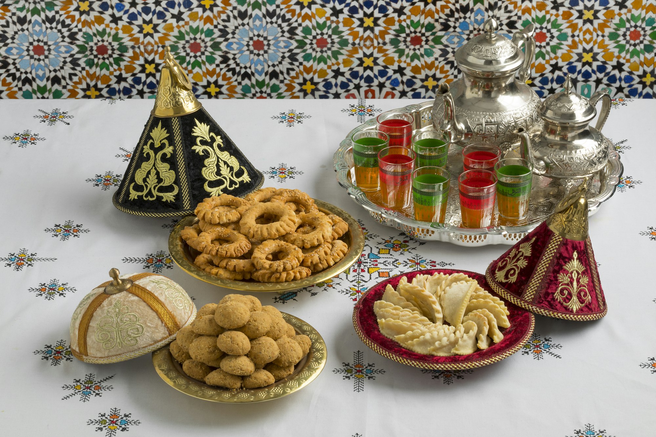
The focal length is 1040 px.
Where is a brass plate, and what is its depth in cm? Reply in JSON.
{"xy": [251, 285], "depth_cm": 135.2}
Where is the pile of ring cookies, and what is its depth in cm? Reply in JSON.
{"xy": [265, 237], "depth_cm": 140.4}
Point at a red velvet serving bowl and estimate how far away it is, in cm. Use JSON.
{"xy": [433, 361], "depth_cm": 121.1}
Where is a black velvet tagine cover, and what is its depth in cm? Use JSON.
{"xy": [181, 156], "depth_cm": 152.4}
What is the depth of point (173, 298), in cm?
127.3
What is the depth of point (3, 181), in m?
1.671
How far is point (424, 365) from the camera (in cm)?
121.2
